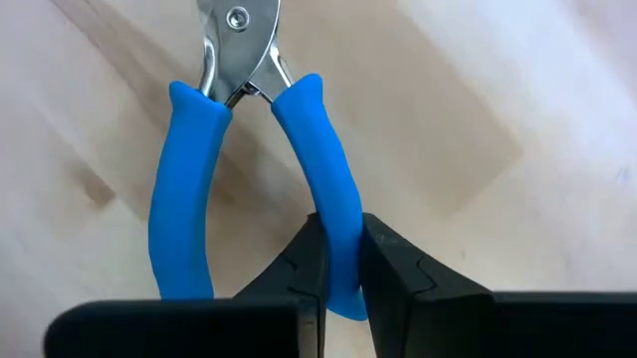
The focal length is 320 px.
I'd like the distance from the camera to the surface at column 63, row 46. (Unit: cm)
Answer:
That's 12.7 centimetres.
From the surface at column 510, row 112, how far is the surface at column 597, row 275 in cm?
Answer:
Straight line: 7.5 centimetres.
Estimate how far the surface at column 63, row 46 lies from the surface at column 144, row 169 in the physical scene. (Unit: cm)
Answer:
5.8 centimetres or so.
